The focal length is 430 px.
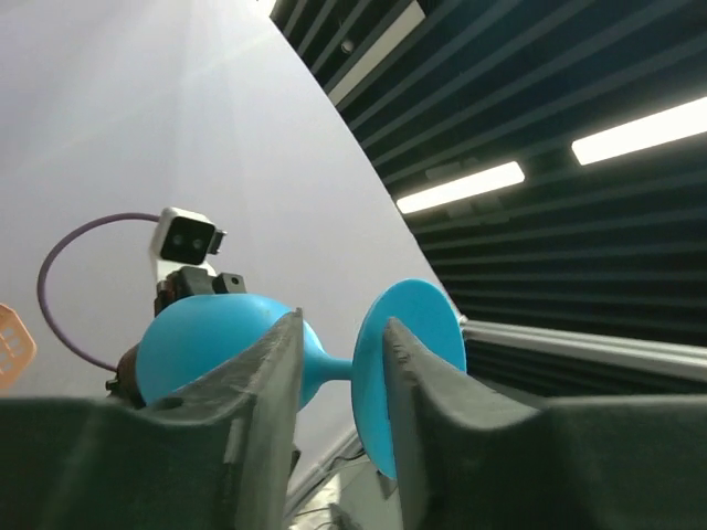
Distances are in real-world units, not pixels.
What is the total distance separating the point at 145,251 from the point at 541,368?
2800 millimetres

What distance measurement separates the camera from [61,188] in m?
0.758

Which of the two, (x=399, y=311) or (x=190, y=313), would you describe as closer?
(x=399, y=311)

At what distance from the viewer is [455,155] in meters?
2.373

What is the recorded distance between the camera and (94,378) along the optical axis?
764mm

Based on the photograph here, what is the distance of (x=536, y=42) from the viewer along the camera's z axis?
1658mm

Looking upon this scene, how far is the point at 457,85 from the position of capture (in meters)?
2.061

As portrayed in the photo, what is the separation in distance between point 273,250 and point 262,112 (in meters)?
0.278

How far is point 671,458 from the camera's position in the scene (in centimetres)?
3.1

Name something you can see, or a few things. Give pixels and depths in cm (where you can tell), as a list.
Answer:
- foot disc (414, 330)
- stem (330, 367): 18.7 cm

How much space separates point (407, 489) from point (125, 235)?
81.4cm

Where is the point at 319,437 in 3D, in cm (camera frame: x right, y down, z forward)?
(-5.2, 34.3, 87.3)

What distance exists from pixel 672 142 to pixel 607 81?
0.312 m

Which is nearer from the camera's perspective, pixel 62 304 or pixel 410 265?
pixel 62 304

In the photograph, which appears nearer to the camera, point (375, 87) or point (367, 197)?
point (367, 197)

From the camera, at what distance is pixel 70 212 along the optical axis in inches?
29.95

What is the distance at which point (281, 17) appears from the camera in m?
2.853

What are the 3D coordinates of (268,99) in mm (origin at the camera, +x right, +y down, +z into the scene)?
(-155, -340, 872)
